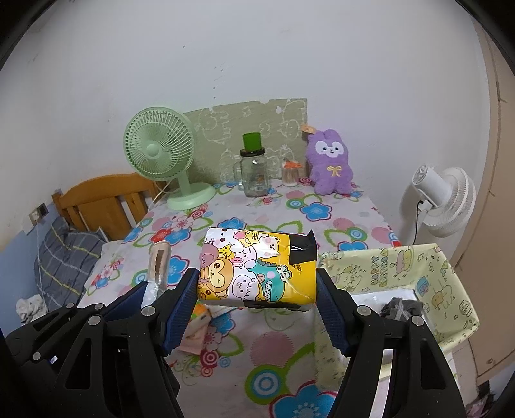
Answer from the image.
**Question:** Planning a pinch grasp: is the cartoon-printed packet at 251,269 narrower than the 8 cm finger gap? Write 1 for yes and 0 for no.
**Answer:** 1

**Question:** As seen in the photo, which lies farther from the camera: the cartoon-printed packet at 251,269 or the purple plush toy? Answer in a sentence.
**Answer:** Of the cartoon-printed packet at 251,269 and the purple plush toy, the more distant from the viewpoint is the purple plush toy.

**Question:** Estimate, in the real 3D scene, the distance from the cartoon-printed packet at 251,269 to the purple plush toy at 326,154. Report lengths in cm. No need to be exact. Answer in a sentence.
**Answer:** The vector from the cartoon-printed packet at 251,269 to the purple plush toy at 326,154 has a length of 52 cm.

